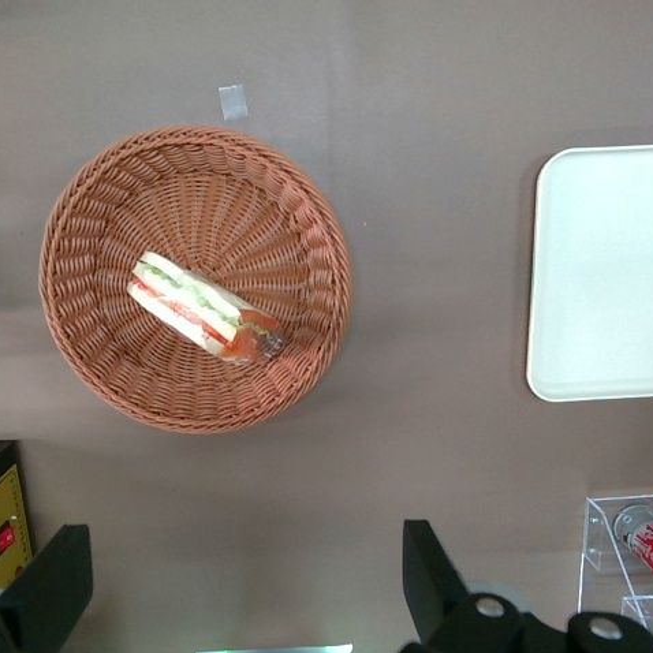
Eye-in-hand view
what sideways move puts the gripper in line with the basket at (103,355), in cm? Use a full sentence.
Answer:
The side-to-side move that centers the gripper on the basket at (103,355) is 17.0 centimeters left.
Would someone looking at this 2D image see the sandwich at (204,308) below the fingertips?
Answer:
No.
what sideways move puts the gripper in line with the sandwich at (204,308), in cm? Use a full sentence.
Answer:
The side-to-side move that centers the gripper on the sandwich at (204,308) is 5.5 centimeters left.
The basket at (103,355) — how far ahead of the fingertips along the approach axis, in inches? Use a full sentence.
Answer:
The basket at (103,355) lies ahead of the gripper tips, along the gripper axis, by 15.0 inches.
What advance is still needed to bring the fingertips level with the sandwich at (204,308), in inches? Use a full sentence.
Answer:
Along where the gripper points, the separation between its tips and the sandwich at (204,308) is 12.1 inches.
